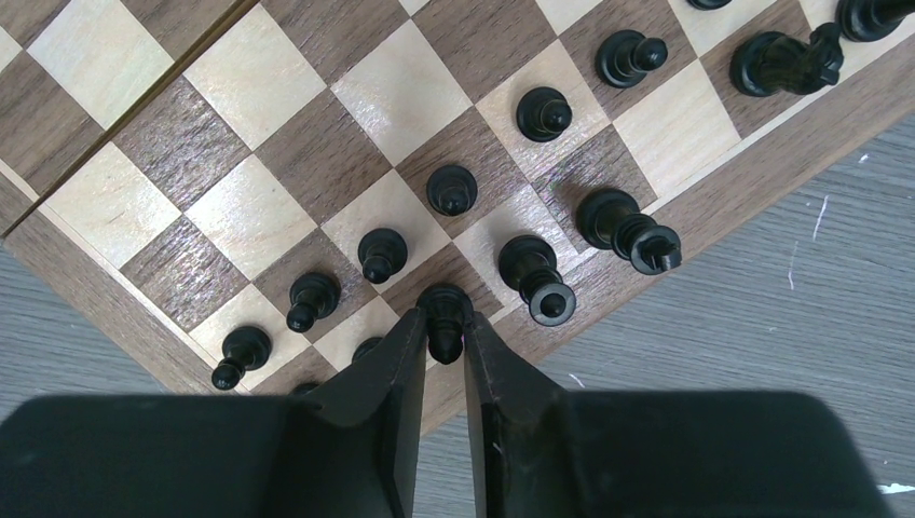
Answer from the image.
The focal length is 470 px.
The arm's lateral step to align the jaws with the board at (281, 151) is 0.049m to the left.
